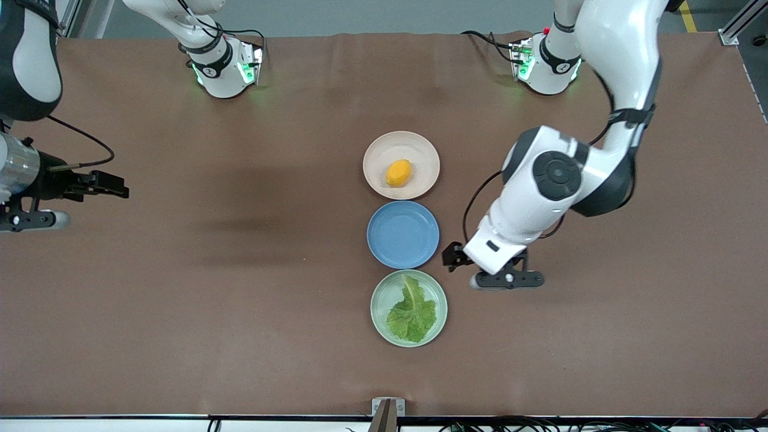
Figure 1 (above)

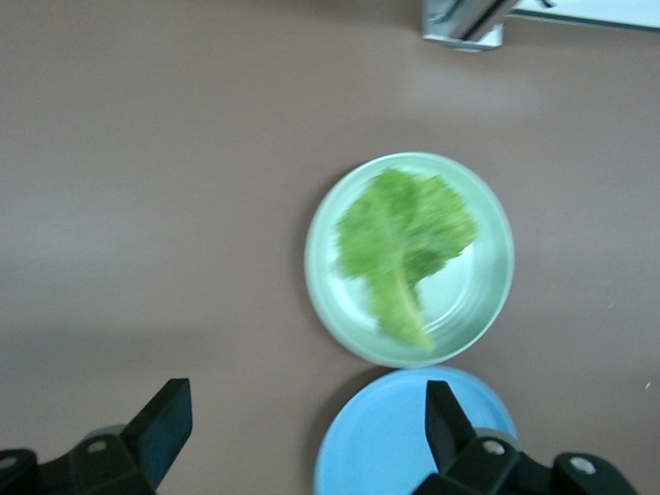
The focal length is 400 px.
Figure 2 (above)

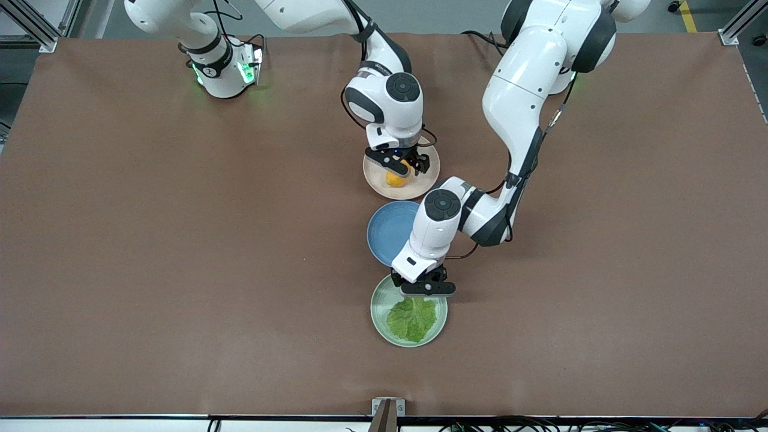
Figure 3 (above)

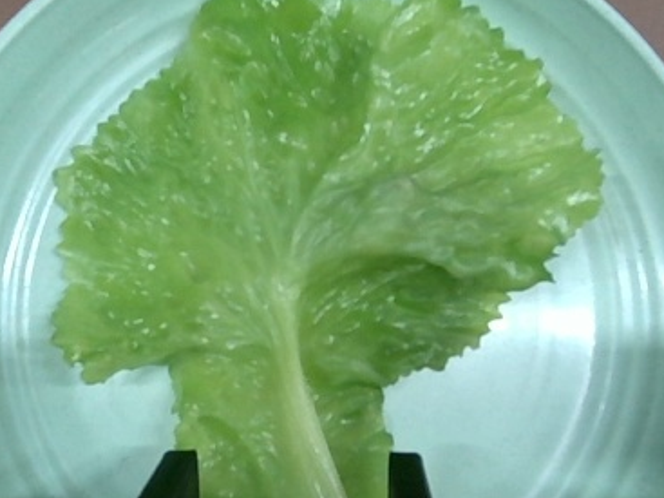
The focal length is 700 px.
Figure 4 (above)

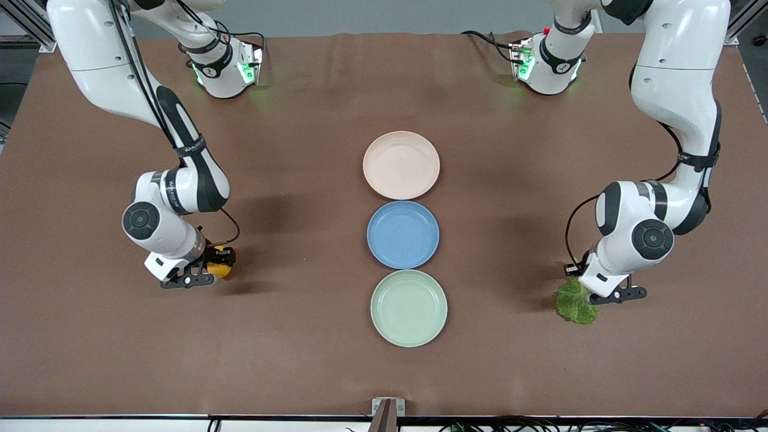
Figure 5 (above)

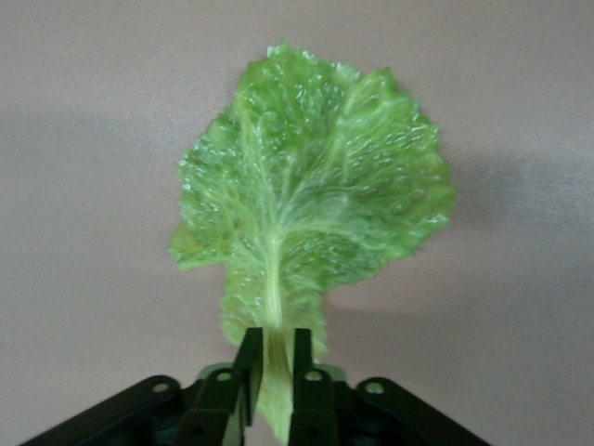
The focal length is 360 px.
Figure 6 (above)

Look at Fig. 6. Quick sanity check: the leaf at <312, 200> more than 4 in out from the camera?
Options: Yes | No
Yes
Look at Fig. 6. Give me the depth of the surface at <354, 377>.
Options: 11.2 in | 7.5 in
7.5 in
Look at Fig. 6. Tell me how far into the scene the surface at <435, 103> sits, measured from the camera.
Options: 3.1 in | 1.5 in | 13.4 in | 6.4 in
6.4 in
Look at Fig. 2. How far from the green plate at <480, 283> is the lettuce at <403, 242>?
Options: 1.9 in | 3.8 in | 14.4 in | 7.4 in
3.8 in
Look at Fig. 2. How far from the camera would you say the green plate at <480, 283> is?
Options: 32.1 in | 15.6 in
15.6 in
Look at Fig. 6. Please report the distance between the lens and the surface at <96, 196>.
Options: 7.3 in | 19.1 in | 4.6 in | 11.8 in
7.3 in
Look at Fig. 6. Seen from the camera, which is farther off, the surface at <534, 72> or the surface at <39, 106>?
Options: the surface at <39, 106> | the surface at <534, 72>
the surface at <39, 106>
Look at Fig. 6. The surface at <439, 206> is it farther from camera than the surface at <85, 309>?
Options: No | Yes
No
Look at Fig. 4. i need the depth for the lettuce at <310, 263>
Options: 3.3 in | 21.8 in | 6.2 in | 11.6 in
6.2 in
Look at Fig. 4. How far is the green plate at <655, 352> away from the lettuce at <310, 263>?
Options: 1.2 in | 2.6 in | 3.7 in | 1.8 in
3.7 in
